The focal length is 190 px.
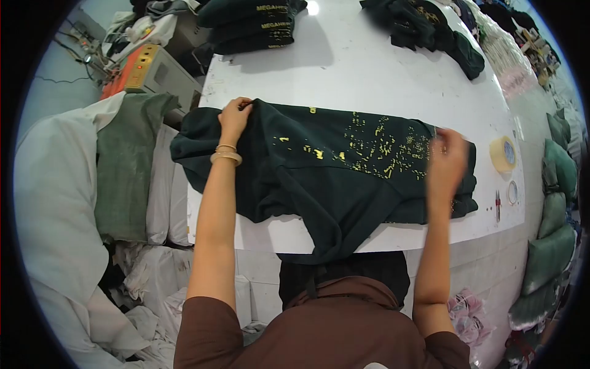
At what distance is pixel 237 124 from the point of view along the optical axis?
38.6 centimetres

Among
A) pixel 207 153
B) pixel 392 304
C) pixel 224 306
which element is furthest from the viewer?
pixel 207 153

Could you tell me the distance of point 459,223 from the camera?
387 millimetres

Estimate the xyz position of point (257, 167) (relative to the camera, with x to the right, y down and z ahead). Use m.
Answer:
(-0.104, -0.036, 0.412)

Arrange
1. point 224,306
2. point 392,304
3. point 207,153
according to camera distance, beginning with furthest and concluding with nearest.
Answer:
point 207,153, point 392,304, point 224,306

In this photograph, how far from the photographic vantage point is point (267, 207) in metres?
0.40

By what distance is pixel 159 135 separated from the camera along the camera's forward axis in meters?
0.85

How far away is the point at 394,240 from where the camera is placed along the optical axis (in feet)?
1.31

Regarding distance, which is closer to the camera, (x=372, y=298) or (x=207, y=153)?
(x=372, y=298)

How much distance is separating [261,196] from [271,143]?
11.8 centimetres

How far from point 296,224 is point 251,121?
0.876 feet

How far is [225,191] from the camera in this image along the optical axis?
340 mm

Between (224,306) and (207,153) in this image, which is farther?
(207,153)

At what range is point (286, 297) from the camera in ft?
1.45

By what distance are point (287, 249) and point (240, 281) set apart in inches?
36.53

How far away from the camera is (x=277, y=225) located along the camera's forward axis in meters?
0.43

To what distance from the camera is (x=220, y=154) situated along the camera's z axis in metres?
0.36

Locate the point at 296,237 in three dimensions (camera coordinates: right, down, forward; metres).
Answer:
(-0.017, 0.122, 0.418)

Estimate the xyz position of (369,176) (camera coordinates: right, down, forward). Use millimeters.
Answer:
(138, -16, 382)

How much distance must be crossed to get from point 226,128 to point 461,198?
1.958 ft

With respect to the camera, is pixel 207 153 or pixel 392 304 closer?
pixel 392 304

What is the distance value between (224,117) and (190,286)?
1.186 feet

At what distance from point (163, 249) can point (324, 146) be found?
3.159 ft
